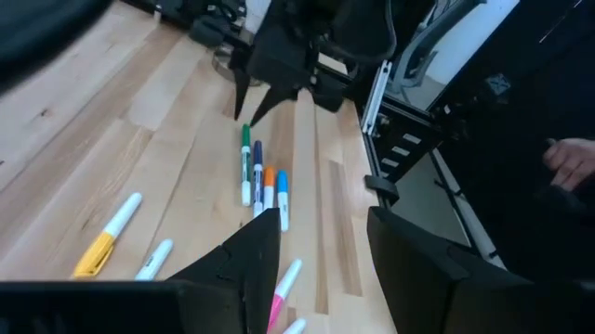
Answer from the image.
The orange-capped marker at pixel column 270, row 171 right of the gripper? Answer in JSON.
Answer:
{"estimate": false}
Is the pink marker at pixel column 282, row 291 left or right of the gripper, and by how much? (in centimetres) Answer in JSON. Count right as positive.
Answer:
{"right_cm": -2.6}
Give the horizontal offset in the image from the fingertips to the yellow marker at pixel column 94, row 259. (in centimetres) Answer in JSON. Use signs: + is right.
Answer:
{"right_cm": -16.8}
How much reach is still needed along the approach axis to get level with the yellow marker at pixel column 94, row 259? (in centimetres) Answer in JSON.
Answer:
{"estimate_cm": 9.5}
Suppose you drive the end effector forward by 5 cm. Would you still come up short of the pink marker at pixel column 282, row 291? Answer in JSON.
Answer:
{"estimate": true}
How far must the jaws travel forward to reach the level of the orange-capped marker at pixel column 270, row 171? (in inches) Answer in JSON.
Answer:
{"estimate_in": 10.2}
